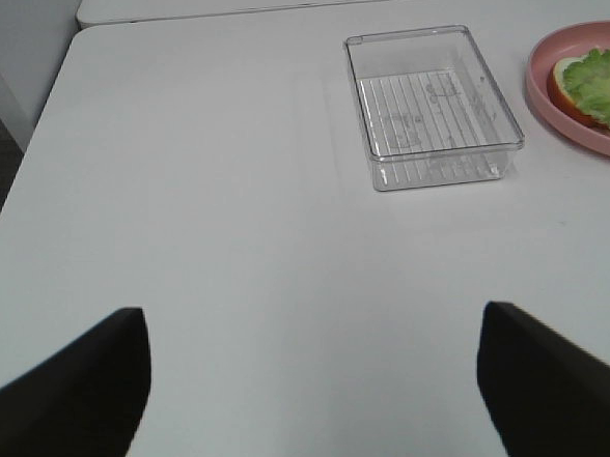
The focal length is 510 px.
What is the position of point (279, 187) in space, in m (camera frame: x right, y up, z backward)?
(-0.024, 0.039, -0.484)

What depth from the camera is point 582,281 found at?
40.1 centimetres

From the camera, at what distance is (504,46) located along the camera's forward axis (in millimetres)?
601

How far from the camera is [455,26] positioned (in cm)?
54.3

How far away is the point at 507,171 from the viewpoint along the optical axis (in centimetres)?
47.9

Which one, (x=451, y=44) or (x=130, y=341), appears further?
(x=451, y=44)

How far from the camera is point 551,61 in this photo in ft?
1.839

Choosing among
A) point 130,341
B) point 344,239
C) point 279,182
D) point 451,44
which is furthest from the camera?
point 451,44

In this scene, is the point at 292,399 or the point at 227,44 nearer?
the point at 292,399

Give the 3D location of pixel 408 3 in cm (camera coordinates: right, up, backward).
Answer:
(13.8, 30.1, -67.4)

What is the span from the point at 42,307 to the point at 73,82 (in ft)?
1.013

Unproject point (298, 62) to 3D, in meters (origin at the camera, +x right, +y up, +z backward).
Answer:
(-0.008, 0.199, -0.606)

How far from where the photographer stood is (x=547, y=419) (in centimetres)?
9.3

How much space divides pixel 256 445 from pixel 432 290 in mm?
172

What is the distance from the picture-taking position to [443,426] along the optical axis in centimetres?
34.2

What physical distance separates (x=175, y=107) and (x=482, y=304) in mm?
381

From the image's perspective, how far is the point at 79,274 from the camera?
43.6 centimetres

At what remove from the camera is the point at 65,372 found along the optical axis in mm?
89

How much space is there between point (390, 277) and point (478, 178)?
0.453ft

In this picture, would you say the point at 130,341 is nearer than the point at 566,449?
No

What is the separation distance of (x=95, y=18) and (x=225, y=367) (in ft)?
1.804

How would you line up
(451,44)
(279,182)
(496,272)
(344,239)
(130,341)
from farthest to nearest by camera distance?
1. (451,44)
2. (279,182)
3. (344,239)
4. (496,272)
5. (130,341)

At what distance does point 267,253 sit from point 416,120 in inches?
8.73
